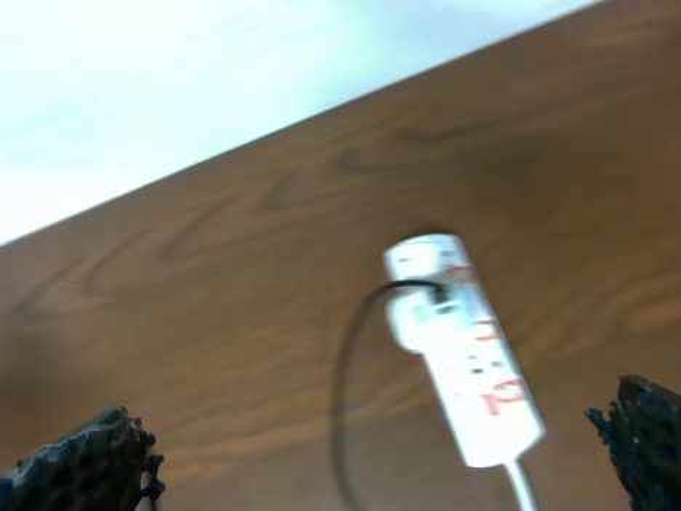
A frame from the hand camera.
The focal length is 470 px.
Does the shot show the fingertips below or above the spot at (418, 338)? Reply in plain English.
The fingertips appear below the spot at (418, 338) in the shot.

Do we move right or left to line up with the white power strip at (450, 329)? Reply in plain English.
In this image, the white power strip at (450, 329) sits on the gripper's right.

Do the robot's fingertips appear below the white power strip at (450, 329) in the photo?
Yes.

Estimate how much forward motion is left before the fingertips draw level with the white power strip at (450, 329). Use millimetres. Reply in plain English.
In the gripper's forward direction, the gap from the tips to the white power strip at (450, 329) measures 251 mm.

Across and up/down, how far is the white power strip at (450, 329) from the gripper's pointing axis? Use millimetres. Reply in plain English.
Aligning the claw with the white power strip at (450, 329) in gripper coordinates takes 73 mm to the right and 137 mm down.

